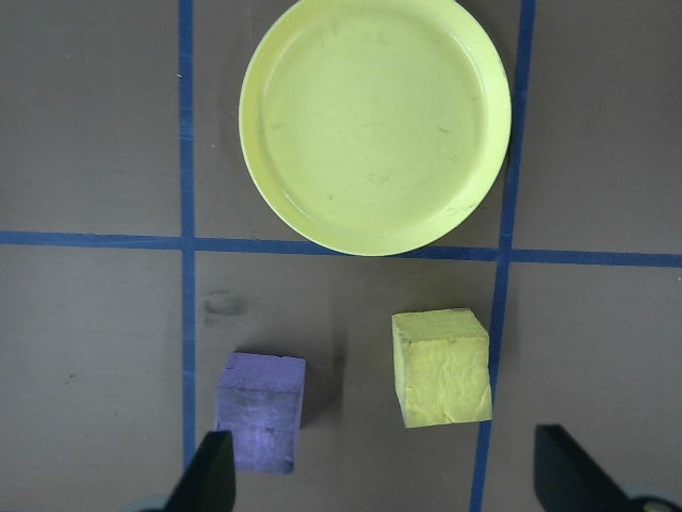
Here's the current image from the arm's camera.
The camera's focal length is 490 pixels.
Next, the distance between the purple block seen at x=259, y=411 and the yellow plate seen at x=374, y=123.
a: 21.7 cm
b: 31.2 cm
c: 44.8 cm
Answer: a: 21.7 cm
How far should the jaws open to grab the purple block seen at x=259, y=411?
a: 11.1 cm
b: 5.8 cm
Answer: b: 5.8 cm
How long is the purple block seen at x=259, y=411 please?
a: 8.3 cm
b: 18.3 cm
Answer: a: 8.3 cm
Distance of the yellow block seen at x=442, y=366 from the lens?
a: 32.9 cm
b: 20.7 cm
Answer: a: 32.9 cm
